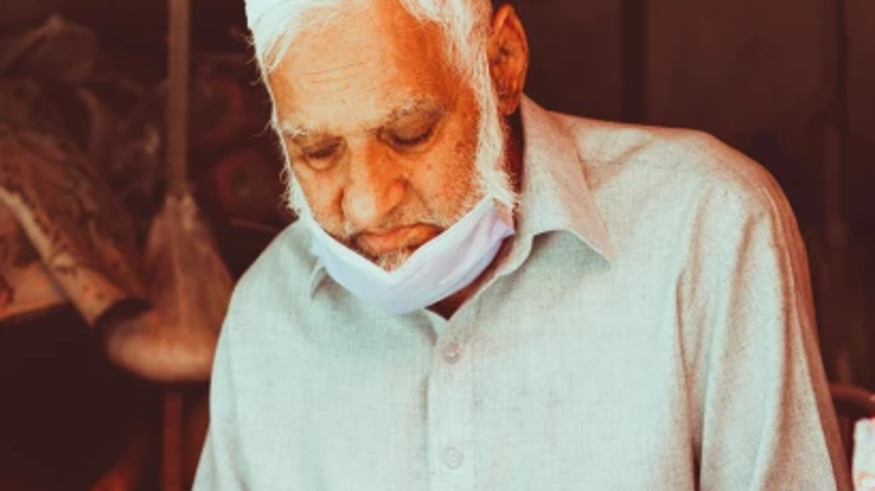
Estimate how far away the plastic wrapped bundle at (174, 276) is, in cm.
390.6
